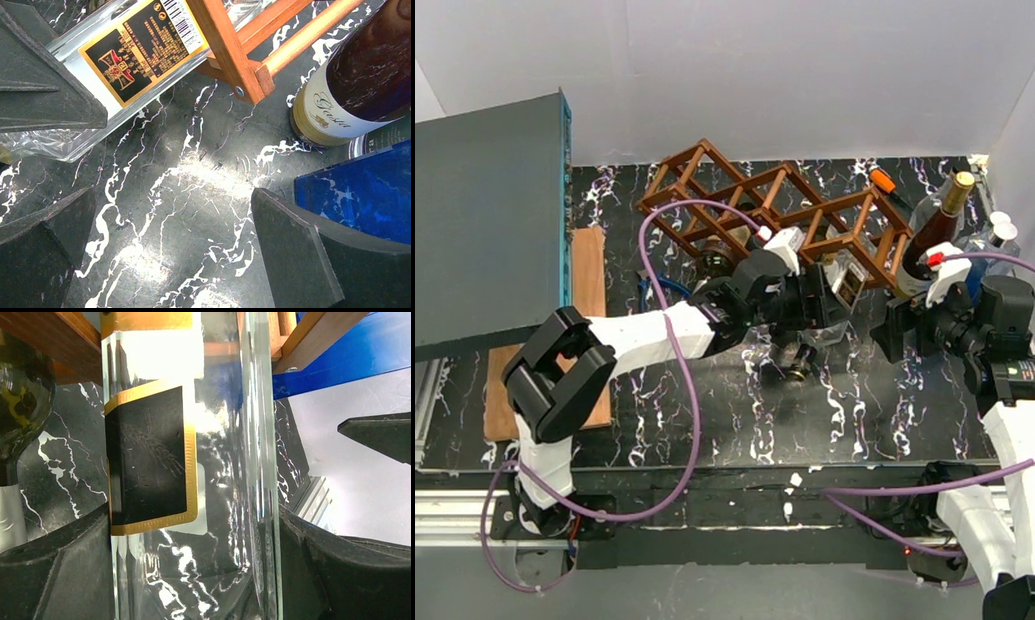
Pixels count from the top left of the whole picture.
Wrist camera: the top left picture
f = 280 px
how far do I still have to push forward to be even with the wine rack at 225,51 About 2.4 in
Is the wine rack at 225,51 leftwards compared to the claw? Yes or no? No
